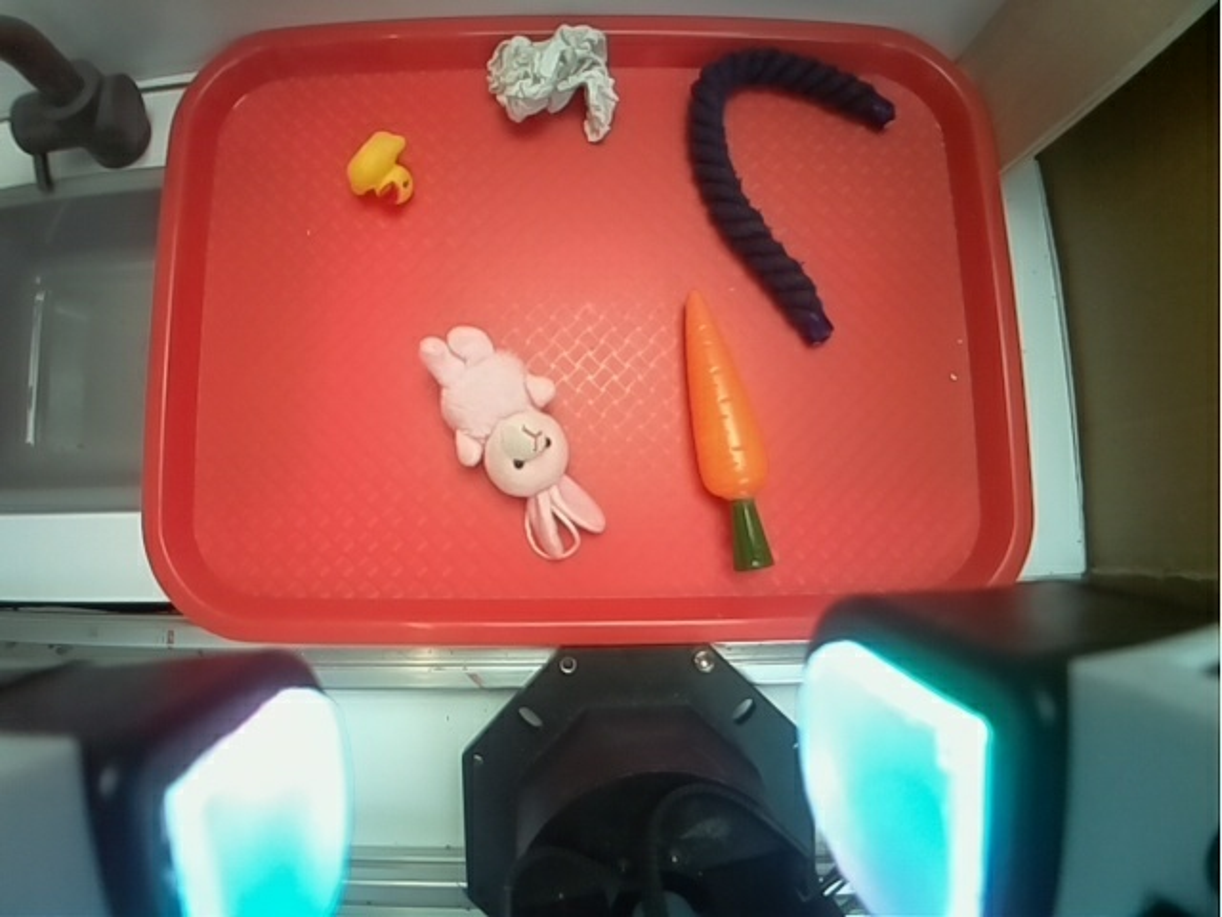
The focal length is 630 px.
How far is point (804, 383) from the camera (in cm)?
29.4
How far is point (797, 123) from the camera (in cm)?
30.8
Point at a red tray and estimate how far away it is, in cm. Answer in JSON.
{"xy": [289, 497], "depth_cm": 28.6}
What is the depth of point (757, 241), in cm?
28.8
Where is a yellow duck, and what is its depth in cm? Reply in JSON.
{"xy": [380, 170], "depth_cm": 28.2}
